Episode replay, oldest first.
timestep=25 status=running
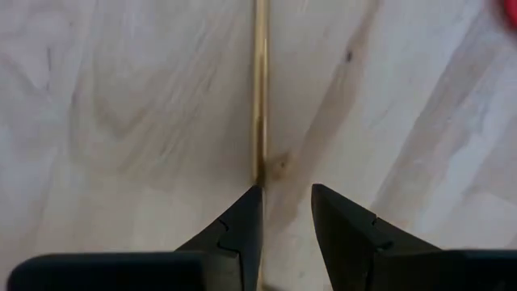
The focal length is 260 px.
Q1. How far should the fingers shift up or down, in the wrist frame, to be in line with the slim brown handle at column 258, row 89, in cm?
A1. 4.1 cm up

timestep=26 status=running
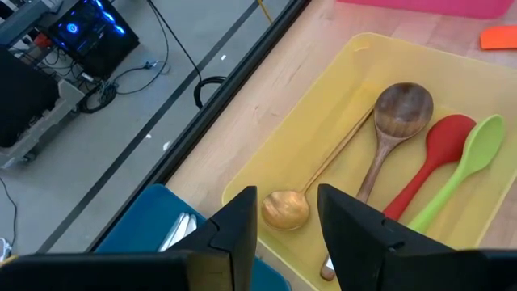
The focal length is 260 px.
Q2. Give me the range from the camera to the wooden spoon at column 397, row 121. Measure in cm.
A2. 28.2 cm

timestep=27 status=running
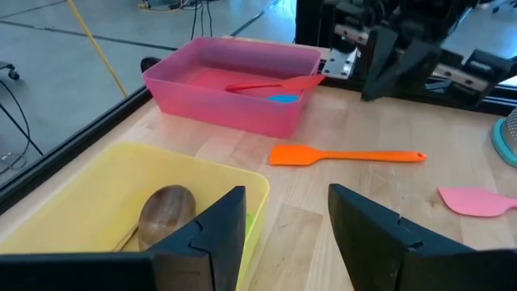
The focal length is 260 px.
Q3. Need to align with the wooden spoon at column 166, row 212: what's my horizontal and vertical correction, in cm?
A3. 10.7 cm to the left and 9.6 cm down

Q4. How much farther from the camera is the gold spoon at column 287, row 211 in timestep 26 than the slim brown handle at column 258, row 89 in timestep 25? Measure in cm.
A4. 16.2 cm

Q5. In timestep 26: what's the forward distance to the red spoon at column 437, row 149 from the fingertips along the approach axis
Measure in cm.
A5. 14.4 cm

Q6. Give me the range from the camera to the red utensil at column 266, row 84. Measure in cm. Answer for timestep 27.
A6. 48.6 cm

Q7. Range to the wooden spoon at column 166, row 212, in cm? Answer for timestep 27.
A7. 26.5 cm

